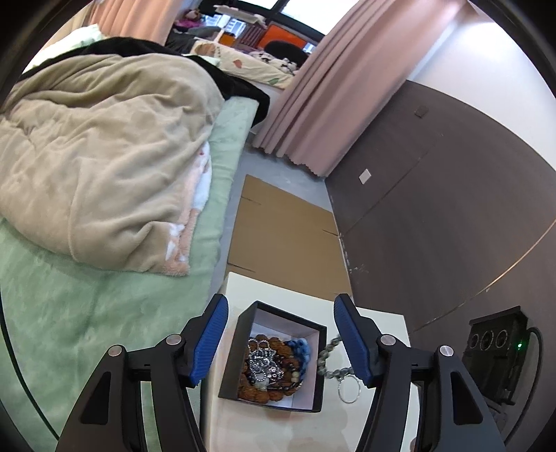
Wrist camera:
<question>Let me check the distance from the black box @ <231, 362> to the cream table @ <389, 323>. Give it in centimetres. Roughly is fine. Digits only.</question>
<answer>37</answer>
<question>If I'm looking through this camera, how far away is the beige blanket @ <104, 167>, in centimetres? Roughly is fine. Digits only.</question>
<answer>20</answer>
<question>distance camera the black box @ <231, 362>
Give it in centimetres. Roughly is fine. Digits only.</question>
<answer>20</answer>
